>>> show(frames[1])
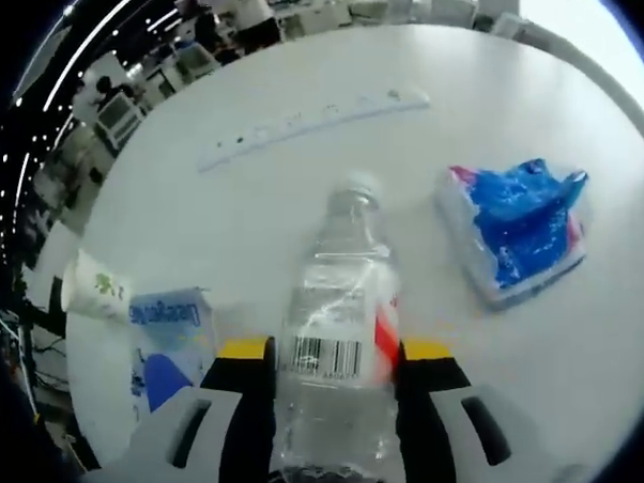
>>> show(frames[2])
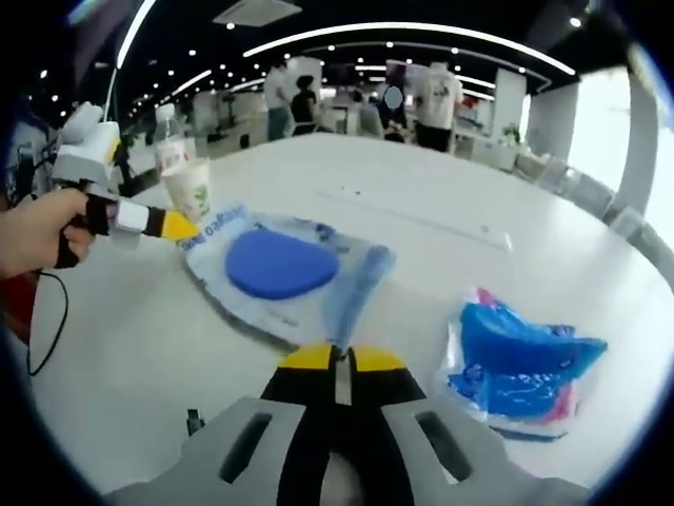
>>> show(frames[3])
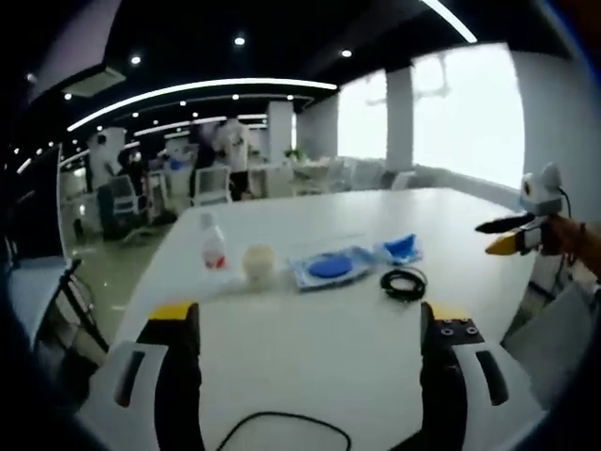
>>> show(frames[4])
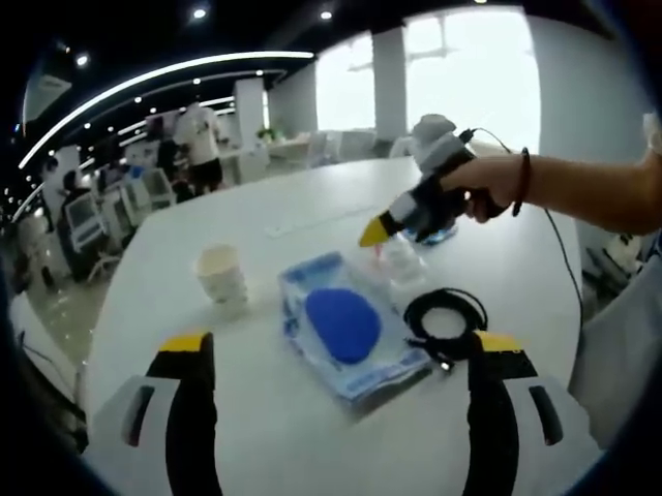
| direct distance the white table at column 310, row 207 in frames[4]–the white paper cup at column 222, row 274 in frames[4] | 40 cm |
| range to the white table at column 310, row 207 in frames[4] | 60 cm |
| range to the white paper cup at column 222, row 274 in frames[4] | 23 cm |
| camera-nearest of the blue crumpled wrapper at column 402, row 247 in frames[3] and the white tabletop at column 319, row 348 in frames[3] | the white tabletop |
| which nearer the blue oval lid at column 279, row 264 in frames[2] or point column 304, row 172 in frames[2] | the blue oval lid at column 279, row 264 in frames[2] |
